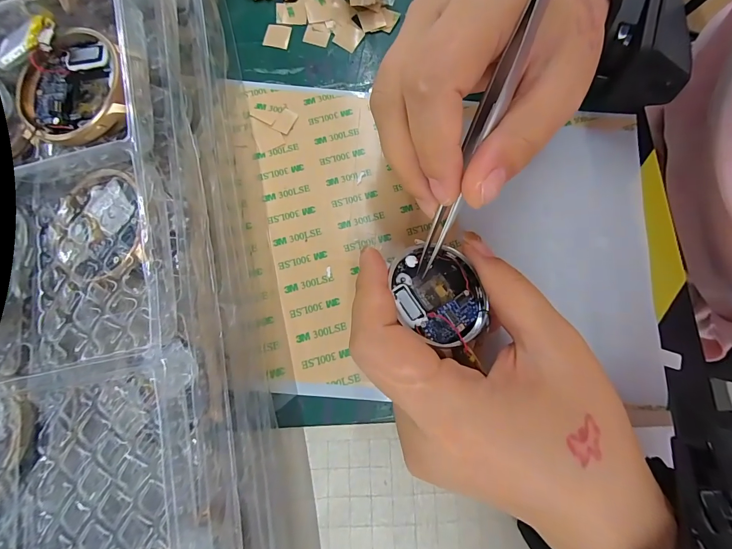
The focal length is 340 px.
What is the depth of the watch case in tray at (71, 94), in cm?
13.0
